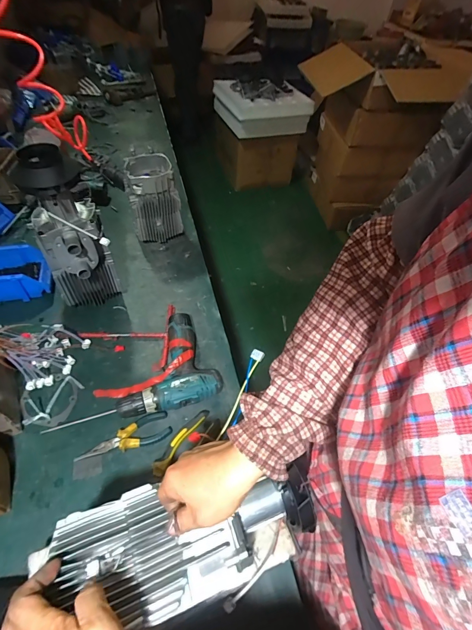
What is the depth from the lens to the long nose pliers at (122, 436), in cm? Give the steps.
Edge pixels: (74, 459), (170, 427)
Physical size parallel to the image plane ≈ 17.7 cm
Apparent size = √((170 - 74)² + (459 - 427)²) = 101 px
Focal length ≈ 320 px
Depth = focal length · physical size / apparent size = 320 · 17.7 / 101 = 56.1 cm
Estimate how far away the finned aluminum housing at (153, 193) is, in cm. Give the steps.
Edge pixels: (143, 154), (164, 243)
Physical size parallel to the image plane ≈ 24.6 cm
Apparent size = √((164 - 143)² + (243 - 154)²) = 91 px
Depth = focal length · physical size / apparent size = 320 · 24.6 / 91 = 86.5 cm
